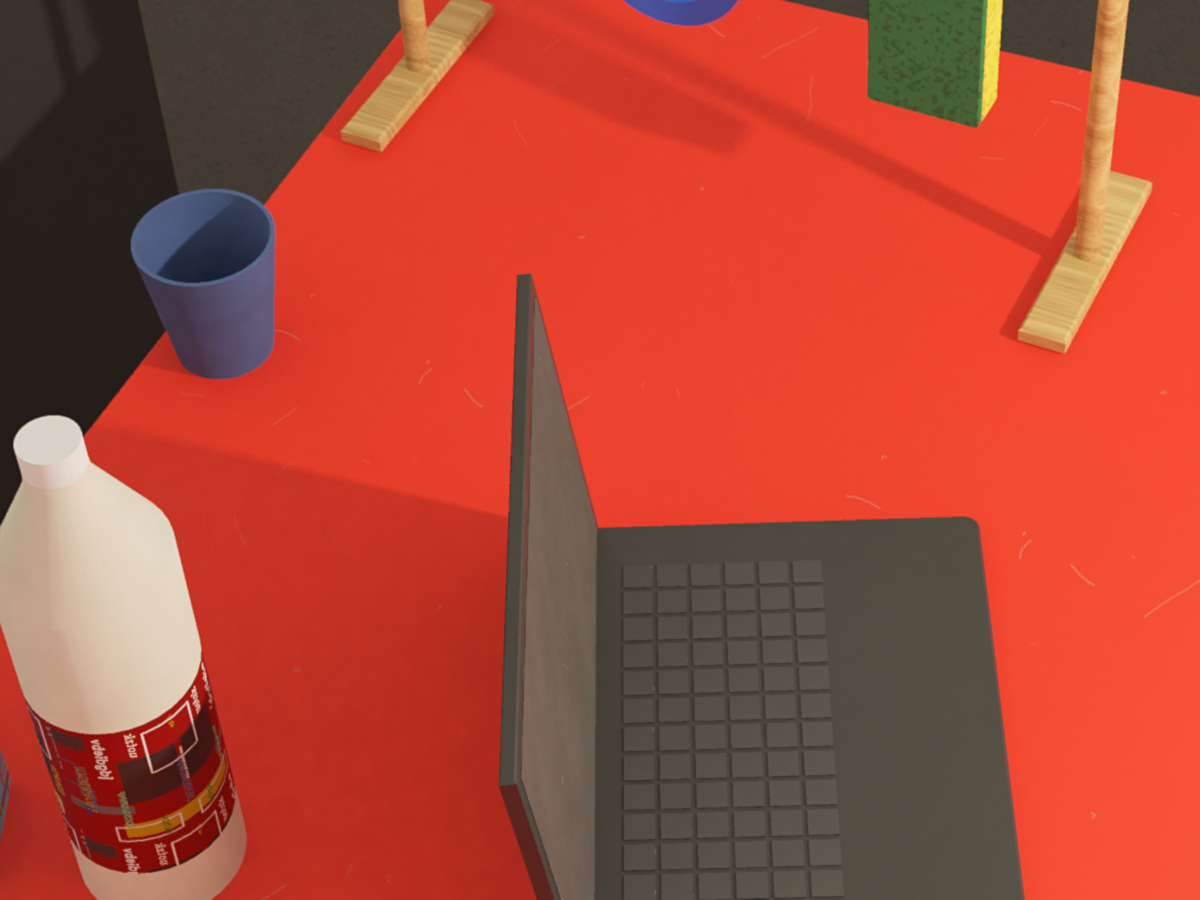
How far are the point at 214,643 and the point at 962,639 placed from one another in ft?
1.36

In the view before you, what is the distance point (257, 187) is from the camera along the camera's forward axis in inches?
114.07

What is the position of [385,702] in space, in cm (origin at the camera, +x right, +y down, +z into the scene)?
(-11.7, 13.8, 151.6)

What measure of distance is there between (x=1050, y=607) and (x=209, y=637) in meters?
0.47

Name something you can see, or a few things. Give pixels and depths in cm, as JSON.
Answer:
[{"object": "cup", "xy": [208, 250], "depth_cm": 170.4}]

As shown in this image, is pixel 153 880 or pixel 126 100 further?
pixel 126 100

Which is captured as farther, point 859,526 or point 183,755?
point 859,526

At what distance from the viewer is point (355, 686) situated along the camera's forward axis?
1.52 meters

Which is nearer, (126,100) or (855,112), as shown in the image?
(855,112)

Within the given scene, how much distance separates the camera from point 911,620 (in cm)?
152.2

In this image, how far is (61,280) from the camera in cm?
223.3

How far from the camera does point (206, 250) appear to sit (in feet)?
5.59

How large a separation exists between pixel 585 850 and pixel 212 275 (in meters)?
0.51

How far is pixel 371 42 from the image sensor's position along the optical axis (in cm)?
305.6

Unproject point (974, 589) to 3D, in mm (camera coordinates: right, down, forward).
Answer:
(207, 77, 1535)

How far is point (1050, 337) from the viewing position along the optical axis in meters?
1.67

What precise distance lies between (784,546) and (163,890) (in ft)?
1.31

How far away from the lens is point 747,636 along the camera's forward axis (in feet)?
4.98
